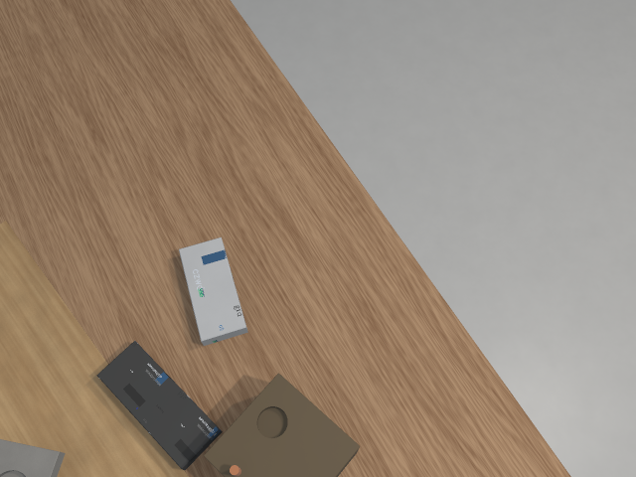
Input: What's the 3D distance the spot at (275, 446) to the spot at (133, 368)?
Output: 17 cm
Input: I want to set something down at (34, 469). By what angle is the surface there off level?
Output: 0°
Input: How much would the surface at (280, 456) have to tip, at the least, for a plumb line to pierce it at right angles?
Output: 0°
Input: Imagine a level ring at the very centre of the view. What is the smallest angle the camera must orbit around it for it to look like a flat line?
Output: 65°
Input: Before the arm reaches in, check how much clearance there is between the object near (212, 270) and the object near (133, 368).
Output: 4 cm
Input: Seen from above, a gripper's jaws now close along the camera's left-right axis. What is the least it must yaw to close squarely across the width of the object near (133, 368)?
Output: 46°
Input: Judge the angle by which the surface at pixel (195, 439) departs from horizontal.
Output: 0°
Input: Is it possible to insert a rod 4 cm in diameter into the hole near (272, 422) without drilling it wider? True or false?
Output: False
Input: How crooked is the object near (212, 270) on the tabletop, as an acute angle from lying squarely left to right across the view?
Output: 72°
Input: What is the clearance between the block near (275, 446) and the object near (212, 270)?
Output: 6 cm
